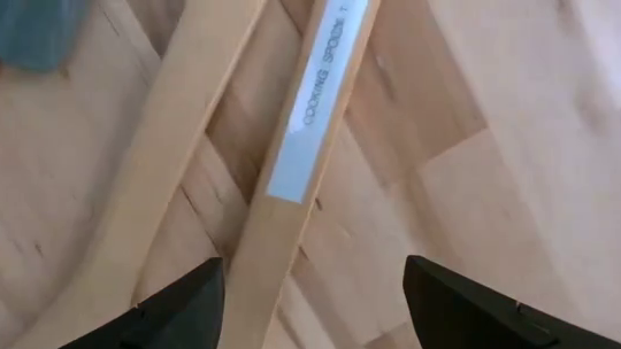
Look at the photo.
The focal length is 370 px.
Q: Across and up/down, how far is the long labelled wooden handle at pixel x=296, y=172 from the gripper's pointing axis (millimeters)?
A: 7 mm to the left / 22 mm up
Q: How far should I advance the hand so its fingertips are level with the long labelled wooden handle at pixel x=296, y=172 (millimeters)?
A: about 26 mm
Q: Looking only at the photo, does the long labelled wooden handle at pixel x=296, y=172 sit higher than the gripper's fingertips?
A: yes
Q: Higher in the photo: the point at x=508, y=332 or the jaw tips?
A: the jaw tips
